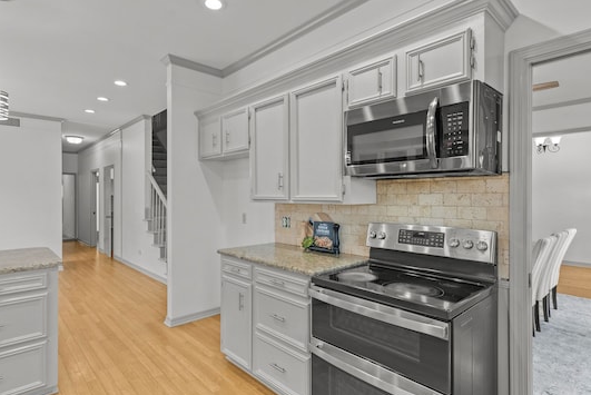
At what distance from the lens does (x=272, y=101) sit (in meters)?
2.94

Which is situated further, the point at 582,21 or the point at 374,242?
the point at 374,242

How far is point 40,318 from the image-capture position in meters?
2.35

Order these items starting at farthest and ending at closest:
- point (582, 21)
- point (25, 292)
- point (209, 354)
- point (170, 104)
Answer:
point (170, 104) > point (209, 354) > point (25, 292) > point (582, 21)

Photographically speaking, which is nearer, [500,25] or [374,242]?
[500,25]

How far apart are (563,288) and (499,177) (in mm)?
4455

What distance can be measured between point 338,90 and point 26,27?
2.85 meters

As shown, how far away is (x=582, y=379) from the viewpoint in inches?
101

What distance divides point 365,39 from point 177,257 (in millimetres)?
2821

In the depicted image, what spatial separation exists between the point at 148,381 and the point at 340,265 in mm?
1754

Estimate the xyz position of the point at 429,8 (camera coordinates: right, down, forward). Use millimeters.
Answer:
(862, -1223, 2230)

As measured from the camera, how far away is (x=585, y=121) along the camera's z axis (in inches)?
194

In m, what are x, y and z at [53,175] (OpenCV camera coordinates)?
(-4.38, -0.41, 6.23)

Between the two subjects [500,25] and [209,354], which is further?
[209,354]

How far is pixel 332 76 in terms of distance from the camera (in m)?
2.45

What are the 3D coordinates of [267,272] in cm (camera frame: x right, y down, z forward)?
(-20, 53, 248)

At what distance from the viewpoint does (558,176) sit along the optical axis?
690cm

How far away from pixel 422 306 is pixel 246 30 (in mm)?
2766

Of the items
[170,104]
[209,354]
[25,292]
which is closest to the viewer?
[25,292]

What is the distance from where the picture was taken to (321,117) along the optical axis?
255 centimetres

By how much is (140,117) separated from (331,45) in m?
4.59

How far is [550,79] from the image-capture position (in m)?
3.95

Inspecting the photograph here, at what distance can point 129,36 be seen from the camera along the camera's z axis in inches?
127
